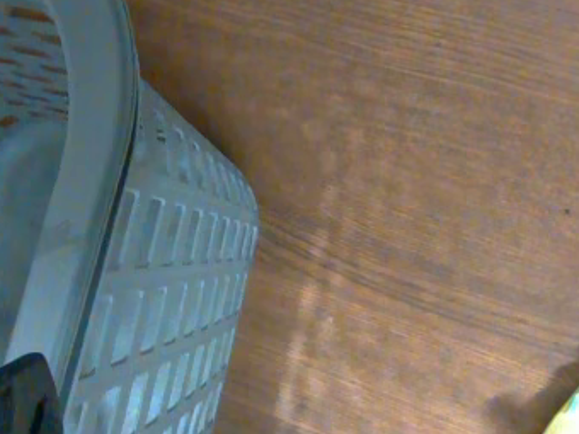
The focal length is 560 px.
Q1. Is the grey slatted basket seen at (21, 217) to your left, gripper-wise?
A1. Yes

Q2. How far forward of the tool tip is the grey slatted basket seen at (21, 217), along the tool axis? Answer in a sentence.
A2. Looking down the gripper's axis, the fingertips are behind the grey slatted basket seen at (21, 217) by 0.302 meters.

